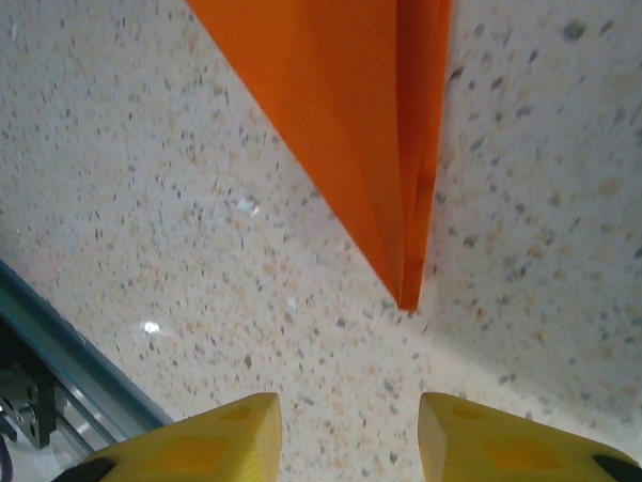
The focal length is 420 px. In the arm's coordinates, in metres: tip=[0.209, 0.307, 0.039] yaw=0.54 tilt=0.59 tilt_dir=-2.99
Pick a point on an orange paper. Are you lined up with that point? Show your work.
Orange paper: at (343, 73)
Spot straight below the gripper: (406, 358)
Gap right in the picture ~ -0.018 m
Gap up in the picture ~ 0.076 m
Picture right, in the arm's axes = (cos(yaw), sin(yaw)) = (cos(0.54), sin(0.54)) = (0.858, 0.514)
Picture up, in the arm's axes = (-sin(yaw), cos(yaw)) = (-0.514, 0.858)
Move = gap right * picture right + gap up * picture up = -0.018 * (0.858, 0.514) + 0.076 * (-0.514, 0.858) = (-0.055, 0.056) m
New position = tip + move = (0.209, 0.307) + (-0.055, 0.056) = (0.154, 0.363) m
Length of the move = sqrt((-0.055)**2 + 0.056**2) = 0.078 m
Lined up (within 0.02 m)? 0.078 >= 0.02, so no
